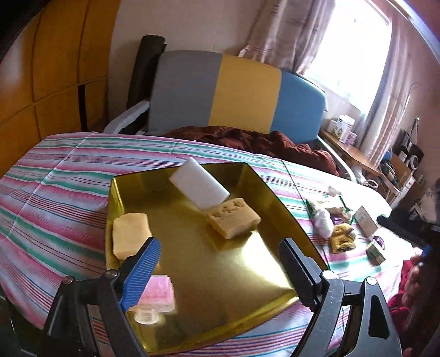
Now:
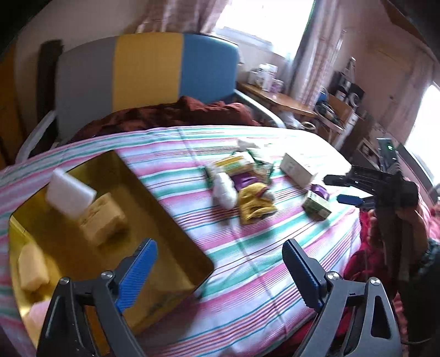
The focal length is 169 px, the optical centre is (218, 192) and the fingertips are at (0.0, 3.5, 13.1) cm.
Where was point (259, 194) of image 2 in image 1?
[347, 232]
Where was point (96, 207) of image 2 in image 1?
[231, 206]
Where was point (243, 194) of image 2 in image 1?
[336, 229]
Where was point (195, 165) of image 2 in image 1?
[300, 197]
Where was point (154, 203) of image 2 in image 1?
[291, 220]
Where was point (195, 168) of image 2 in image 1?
[300, 200]
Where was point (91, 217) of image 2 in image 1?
[225, 213]
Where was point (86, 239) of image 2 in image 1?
[217, 230]
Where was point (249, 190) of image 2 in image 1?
[341, 228]
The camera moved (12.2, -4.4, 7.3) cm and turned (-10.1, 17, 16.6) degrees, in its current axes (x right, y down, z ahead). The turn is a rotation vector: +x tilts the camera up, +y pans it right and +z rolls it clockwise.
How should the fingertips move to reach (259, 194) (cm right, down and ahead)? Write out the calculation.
In image 1: (347, 232)
Lens distortion: too large to triangulate
Estimated depth ≈ 28.1 cm
Right of the camera ≈ 7.0 cm
Down from the camera ≈ 0.3 cm
From the fingertips = (right, down, depth) - fingertips = (7.0, 0.3, 28.1) - (0.0, 3.5, 13.1) = (7.0, -3.2, 15.0) cm
Would the fingertips close on that exact spot? no
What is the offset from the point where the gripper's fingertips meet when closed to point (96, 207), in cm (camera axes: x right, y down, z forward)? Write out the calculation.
In image 1: (231, 206)
Lens distortion: too large to triangulate
Estimated depth ≈ 20.4 cm
Right of the camera ≈ -18.3 cm
Down from the camera ≈ 2.3 cm
From the fingertips = (right, down, depth) - fingertips = (-18.3, 2.3, 20.4) - (0.0, 3.5, 13.1) = (-18.3, -1.2, 7.3) cm
Would the fingertips close on that exact spot? no
